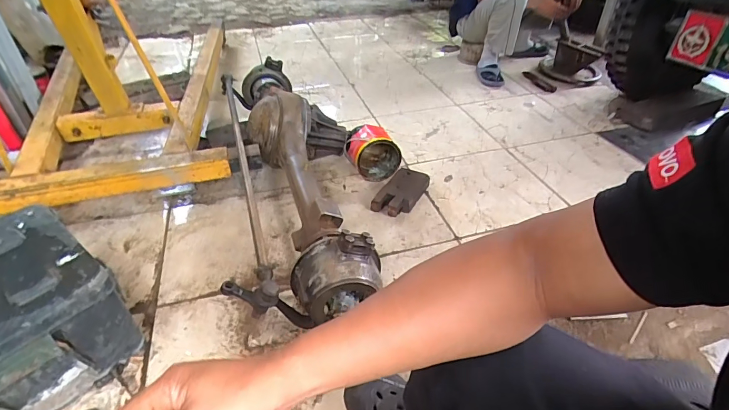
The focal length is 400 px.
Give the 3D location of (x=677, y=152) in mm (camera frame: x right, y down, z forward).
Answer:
(191, -32, 242)

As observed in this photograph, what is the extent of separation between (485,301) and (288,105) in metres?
1.034

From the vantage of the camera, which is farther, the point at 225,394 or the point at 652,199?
the point at 225,394

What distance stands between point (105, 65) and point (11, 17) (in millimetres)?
1028

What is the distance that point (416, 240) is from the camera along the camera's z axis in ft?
3.608

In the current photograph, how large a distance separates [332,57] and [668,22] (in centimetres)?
159.1

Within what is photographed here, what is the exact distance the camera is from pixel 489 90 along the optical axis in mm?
1556

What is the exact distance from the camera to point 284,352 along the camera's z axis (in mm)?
304

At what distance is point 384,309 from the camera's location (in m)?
0.312

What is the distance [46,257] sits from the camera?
0.764 m

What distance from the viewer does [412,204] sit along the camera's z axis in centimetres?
115.5

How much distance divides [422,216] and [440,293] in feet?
2.833

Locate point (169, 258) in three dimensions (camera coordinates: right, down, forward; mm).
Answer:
(-527, 144, 1070)

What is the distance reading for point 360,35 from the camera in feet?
7.577

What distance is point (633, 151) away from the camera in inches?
48.30

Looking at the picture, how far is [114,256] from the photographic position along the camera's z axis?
41.90 inches

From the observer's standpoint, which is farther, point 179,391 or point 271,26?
point 271,26

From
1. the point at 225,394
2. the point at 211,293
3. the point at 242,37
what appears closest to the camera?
the point at 225,394

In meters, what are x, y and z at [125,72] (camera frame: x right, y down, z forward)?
(-1.382, -0.766, 2.293)

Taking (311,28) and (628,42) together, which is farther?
(311,28)

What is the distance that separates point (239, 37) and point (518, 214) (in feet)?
6.588

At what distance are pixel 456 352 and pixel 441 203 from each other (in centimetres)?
92.0

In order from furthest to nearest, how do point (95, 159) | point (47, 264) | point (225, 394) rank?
point (95, 159) > point (47, 264) > point (225, 394)
